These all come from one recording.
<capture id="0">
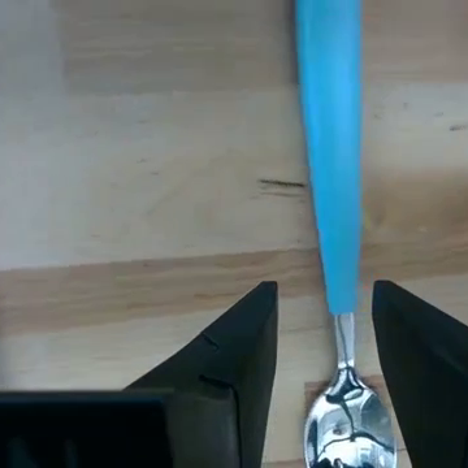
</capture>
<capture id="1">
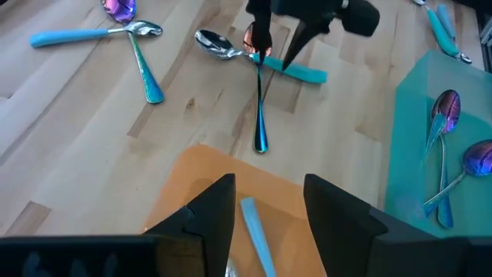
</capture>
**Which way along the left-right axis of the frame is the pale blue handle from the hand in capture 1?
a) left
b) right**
a

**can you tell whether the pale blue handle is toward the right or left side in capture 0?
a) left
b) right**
b

